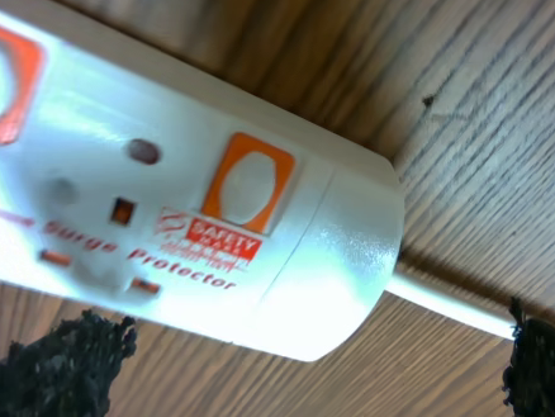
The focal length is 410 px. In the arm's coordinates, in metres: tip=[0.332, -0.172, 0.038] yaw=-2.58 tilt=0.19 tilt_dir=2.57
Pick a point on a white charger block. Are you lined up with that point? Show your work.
White charger block: at (205, 216)
Spot straight below the gripper: (314, 285)
Error right in the image ~ -0.025 m
Error up in the image ~ 0.023 m
Image right, in the arm's axes = (cos(yaw), sin(yaw)) = (cos(-2.58), sin(-2.58)) = (-0.846, -0.533)
Image up, in the arm's axes = (-sin(yaw), cos(yaw)) = (0.533, -0.846)
Move = error right * image right + error up * image up = -0.025 * (-0.846, -0.533) + 0.023 * (0.533, -0.846) = (0.033, -0.006) m
New position = tip + move = (0.332, -0.172) + (0.033, -0.006) = (0.365, -0.178) m
Length of the move = sqrt(0.033**2 + (-0.006)**2) = 0.034 m
Lined up (within 0.02 m)? 0.034 >= 0.02, so no
